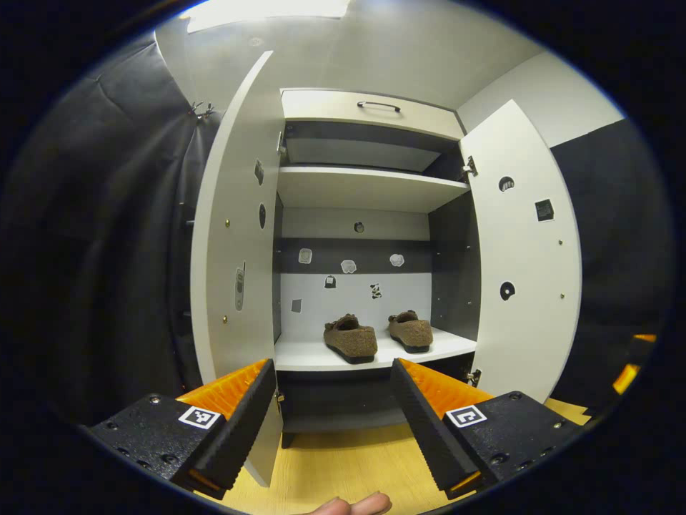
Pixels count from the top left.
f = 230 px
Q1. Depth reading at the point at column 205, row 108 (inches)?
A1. 27.2

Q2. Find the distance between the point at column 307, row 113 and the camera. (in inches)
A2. 18.0

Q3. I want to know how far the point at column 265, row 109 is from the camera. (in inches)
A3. 10.4

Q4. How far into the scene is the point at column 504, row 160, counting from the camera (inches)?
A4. 14.2

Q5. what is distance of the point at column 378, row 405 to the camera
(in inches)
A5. 18.6

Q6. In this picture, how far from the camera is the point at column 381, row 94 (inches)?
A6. 19.7

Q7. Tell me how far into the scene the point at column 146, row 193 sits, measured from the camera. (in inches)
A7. 18.7

